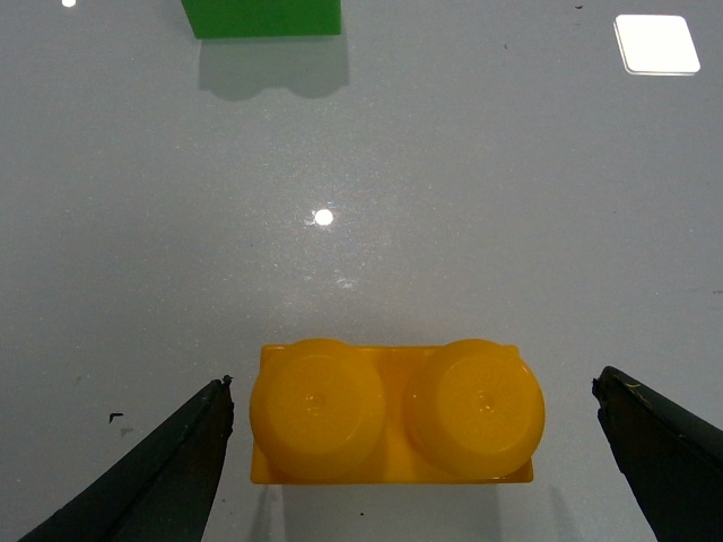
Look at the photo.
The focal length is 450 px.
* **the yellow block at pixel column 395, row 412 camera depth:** 0.091 metres.
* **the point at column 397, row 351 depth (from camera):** 0.097 metres.
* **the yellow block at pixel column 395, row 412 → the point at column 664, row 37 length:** 0.223 metres.
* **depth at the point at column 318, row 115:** 0.184 metres.
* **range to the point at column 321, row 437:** 0.080 metres.
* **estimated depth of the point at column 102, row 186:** 0.171 metres.
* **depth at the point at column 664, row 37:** 0.206 metres.
